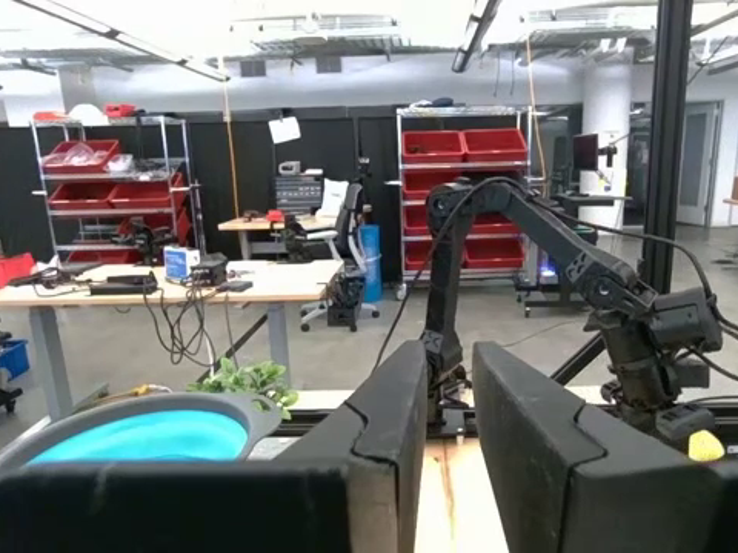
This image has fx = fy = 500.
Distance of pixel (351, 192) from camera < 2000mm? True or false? False.
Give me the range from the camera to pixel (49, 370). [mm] 2680mm.
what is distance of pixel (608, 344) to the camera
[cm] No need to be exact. 63cm.
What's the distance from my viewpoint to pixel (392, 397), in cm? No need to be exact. 8cm.
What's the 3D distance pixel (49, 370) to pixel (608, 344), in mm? 2865mm.
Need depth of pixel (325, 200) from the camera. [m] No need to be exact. 4.65m.
